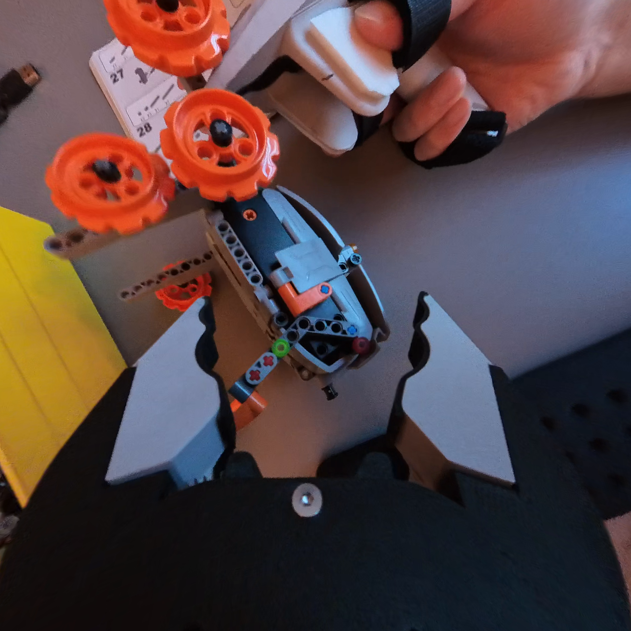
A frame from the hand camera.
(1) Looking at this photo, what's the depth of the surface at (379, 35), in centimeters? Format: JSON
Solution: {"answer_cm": 10.6}
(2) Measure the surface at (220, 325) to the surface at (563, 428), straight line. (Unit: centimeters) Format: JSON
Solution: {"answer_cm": 24.7}
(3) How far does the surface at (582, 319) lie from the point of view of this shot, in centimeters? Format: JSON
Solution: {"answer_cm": 18.0}
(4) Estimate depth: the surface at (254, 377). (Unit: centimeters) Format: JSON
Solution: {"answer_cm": 11.5}
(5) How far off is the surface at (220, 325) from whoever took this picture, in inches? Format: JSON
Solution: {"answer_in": 8.5}
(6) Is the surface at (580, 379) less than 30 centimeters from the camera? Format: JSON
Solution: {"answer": true}
